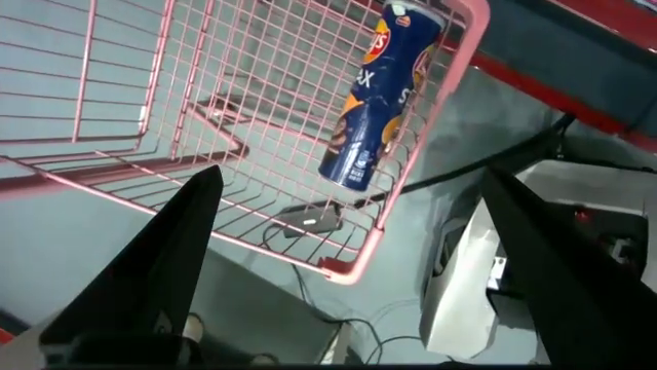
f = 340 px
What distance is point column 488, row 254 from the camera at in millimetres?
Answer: about 860 millimeters
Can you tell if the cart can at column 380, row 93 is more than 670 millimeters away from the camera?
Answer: nope
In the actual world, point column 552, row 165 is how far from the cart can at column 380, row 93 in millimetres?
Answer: about 619 millimeters
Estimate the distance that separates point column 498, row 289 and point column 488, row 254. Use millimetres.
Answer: about 137 millimeters
